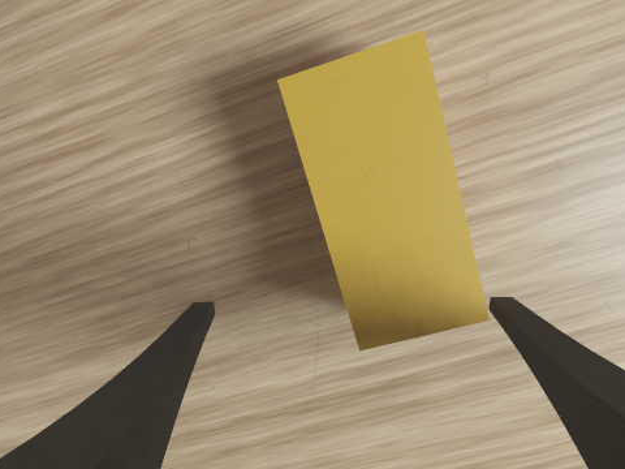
Does the block at x=387, y=192 appear closer to the camera than the surface at x=253, y=57 in this picture?
A) Yes B) No
Answer: A) Yes
how far away is the surface at x=604, y=91 from the camera in this shot
A) 26 centimetres B) 12 centimetres
Answer: B) 12 centimetres
what depth is the surface at x=199, y=21 at
A) 25 centimetres B) 12 centimetres
Answer: B) 12 centimetres
In this image, is the surface at x=263, y=306 over 35 centimetres away from the camera?
A) No B) Yes
Answer: A) No
Looking at this photo, what's the depth of the surface at x=8, y=283?
A) 31 centimetres B) 3 centimetres C) 7 centimetres D) 15 centimetres
Answer: D) 15 centimetres
How much distance separates the camera from the surface at x=197, y=37?
A) 40 centimetres B) 13 centimetres C) 7 centimetres D) 22 centimetres
Answer: B) 13 centimetres
Quick check: how far is the block at x=387, y=192 from the surface at x=604, y=91?
A) 8 centimetres B) 4 centimetres
Answer: A) 8 centimetres
